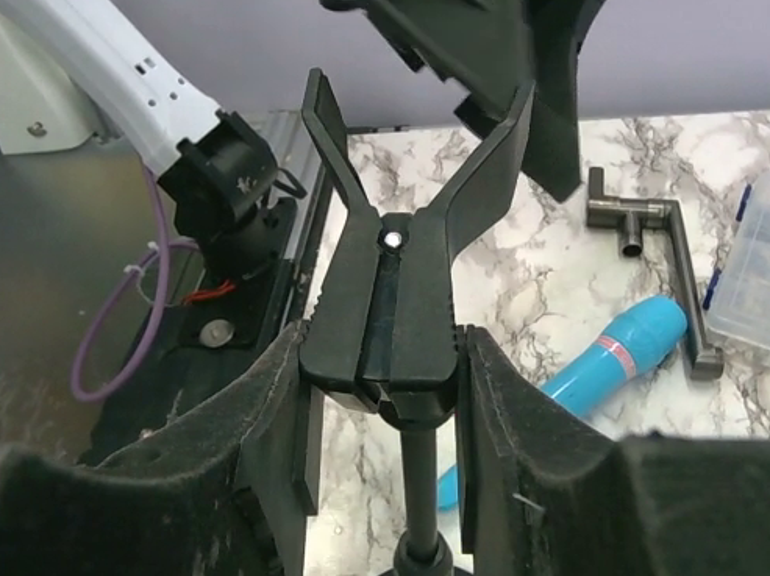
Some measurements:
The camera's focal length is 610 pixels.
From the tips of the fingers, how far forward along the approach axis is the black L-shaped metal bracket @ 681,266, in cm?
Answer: 24.5cm
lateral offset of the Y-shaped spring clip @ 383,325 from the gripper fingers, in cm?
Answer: Left by 0.2cm
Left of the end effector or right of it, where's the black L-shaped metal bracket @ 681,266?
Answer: Right
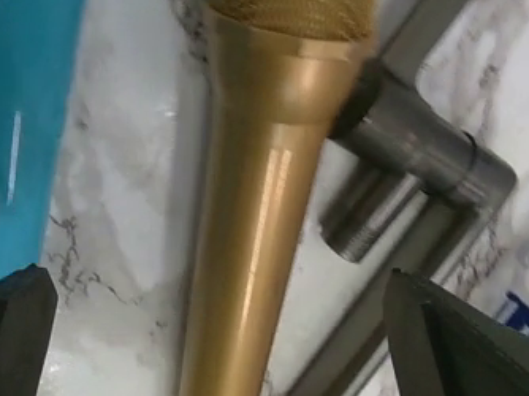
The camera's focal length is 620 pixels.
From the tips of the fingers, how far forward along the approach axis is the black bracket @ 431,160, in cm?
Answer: 6.9cm
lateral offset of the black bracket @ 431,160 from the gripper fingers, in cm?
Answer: Right by 7.1cm
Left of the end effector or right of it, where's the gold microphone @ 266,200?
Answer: Right
